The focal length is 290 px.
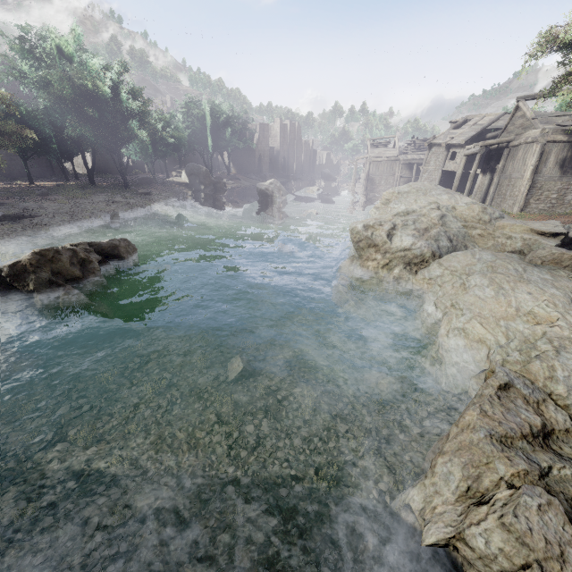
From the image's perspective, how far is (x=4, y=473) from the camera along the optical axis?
17.1 feet

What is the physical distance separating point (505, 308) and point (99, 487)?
9926 mm

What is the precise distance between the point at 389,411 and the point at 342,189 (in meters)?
65.8

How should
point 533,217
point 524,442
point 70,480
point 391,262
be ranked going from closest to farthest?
point 524,442 → point 70,480 → point 391,262 → point 533,217

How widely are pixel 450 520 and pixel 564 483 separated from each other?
1.61m

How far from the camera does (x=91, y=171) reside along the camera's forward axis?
28766 mm

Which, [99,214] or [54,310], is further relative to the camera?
[99,214]

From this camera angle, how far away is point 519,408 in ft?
14.9

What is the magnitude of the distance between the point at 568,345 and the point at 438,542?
476 cm

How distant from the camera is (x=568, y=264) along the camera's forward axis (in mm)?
9352

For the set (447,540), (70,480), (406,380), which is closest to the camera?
(447,540)

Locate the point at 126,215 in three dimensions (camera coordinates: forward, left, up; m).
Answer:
(21.84, 12.18, 5.36)

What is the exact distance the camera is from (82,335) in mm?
9375

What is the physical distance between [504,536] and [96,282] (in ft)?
41.0

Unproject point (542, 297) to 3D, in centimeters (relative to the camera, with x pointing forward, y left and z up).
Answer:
(748, -672, -29)

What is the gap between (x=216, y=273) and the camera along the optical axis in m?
15.0

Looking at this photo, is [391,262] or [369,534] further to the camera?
[391,262]

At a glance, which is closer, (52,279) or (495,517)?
(495,517)

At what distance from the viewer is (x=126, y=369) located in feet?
25.4

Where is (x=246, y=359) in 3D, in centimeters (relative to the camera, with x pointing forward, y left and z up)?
(773, 108, -199)

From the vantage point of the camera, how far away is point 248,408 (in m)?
6.54

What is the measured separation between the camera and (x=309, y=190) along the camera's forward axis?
44.6 metres

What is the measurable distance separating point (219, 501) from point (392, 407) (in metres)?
4.11
